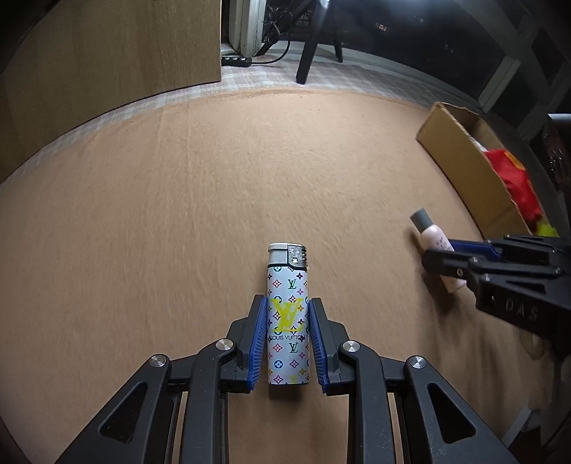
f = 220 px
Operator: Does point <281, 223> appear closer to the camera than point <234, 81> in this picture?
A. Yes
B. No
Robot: A
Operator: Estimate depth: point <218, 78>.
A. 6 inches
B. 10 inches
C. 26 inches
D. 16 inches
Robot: B
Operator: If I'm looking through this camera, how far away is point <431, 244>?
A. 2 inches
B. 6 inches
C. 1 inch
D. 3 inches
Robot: B
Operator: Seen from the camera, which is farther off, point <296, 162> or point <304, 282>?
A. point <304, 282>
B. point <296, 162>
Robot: B
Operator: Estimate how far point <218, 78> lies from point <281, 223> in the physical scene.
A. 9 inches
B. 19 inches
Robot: A
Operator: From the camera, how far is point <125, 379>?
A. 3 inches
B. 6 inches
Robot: A
